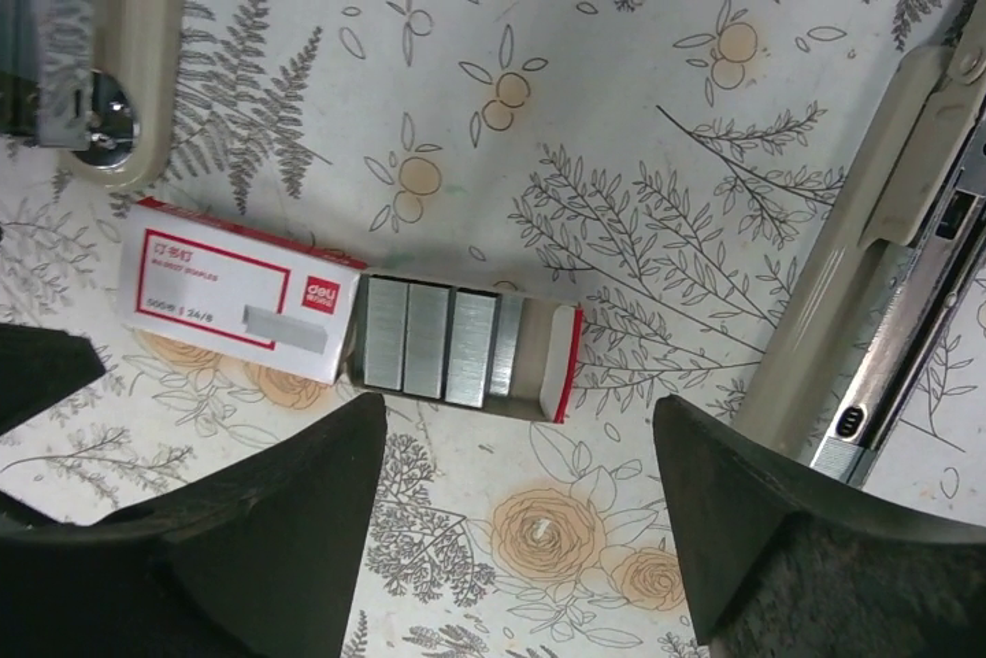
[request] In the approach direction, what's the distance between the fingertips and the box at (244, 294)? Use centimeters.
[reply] 4.2
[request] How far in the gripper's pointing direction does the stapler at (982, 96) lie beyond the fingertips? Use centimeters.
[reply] 3.9
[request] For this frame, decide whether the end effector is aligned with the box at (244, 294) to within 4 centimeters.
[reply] no
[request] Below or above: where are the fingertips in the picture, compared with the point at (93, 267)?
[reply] below
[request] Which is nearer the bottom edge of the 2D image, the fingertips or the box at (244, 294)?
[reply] the fingertips
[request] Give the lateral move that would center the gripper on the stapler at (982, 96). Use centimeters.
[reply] right: 10.0
